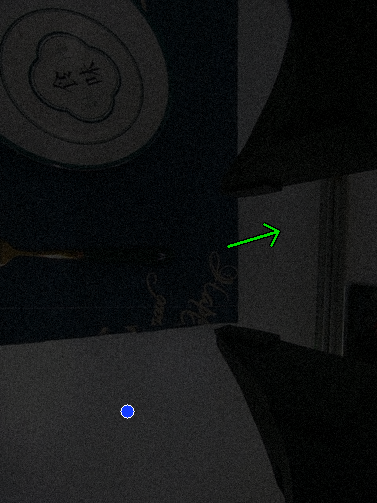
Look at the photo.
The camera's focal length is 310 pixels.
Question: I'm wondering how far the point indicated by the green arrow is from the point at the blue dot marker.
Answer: As the crow flies, the point at the blue dot marker to the point indicated by the green arrow is 250mm.

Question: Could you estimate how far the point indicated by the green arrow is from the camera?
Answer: The z-distance from the camera to the point indicated by the green arrow is 367mm.

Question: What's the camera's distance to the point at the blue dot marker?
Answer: The distance from the camera to the point at the blue dot marker is 277mm.

